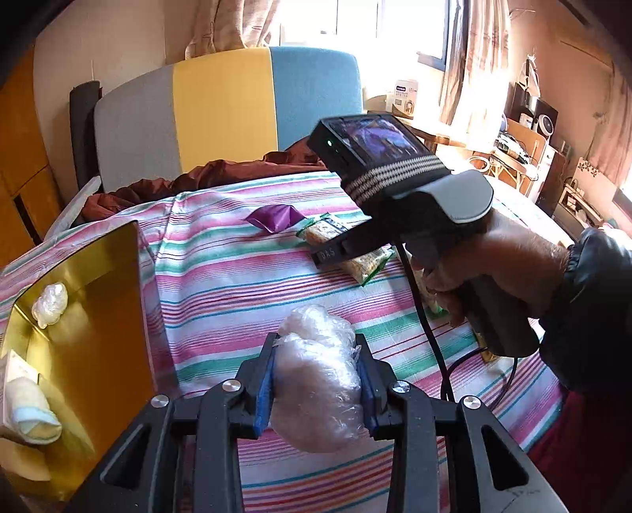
From the lens, the point at 358,179 is about thirteen centimetres away.
Weighing the point at 173,208 against the point at 308,285 for camera distance, the nearer is the point at 308,285.
The range from the camera to the point at 339,149 is thirteen centimetres.
Measured from the camera, the point at 454,206 is ten centimetres away.
The depth of the point at 480,200 is ten centimetres.
The point at 318,200 sits thirty-six centimetres from the camera.
